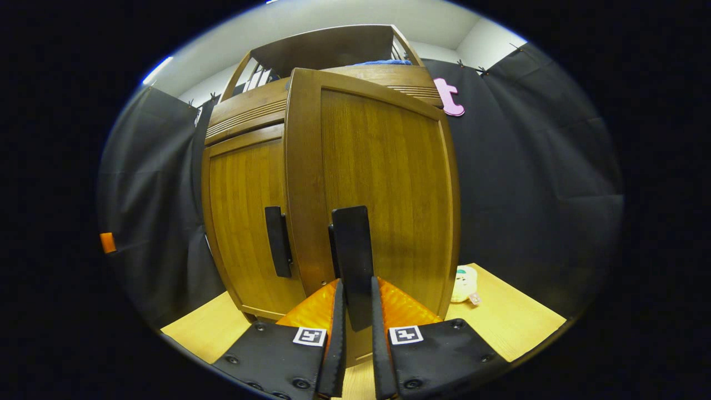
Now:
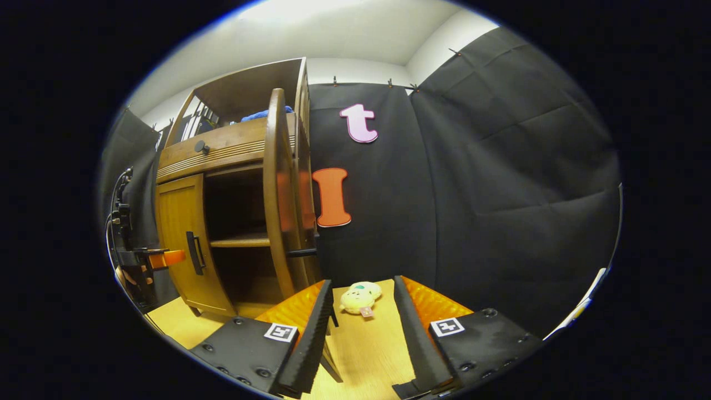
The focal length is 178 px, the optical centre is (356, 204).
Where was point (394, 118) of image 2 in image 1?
[474, 96]
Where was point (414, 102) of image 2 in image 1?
[488, 84]
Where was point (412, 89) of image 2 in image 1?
[481, 72]
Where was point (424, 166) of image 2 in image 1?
[508, 147]
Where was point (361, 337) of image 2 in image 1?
hidden
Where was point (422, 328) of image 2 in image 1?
on the gripper
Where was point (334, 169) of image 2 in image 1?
hidden
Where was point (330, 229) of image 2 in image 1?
hidden
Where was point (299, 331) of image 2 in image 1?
on the gripper
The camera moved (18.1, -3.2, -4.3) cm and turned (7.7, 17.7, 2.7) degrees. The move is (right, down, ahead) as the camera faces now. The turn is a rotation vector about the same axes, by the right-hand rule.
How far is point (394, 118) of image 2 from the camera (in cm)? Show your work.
Match in image 1: (474, 96)
Lens distortion: too large to triangulate
Estimated depth ≈ 103.6 cm
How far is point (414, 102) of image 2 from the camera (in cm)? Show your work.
Match in image 1: (488, 84)
Lens distortion: too large to triangulate
Estimated depth ≈ 109.5 cm
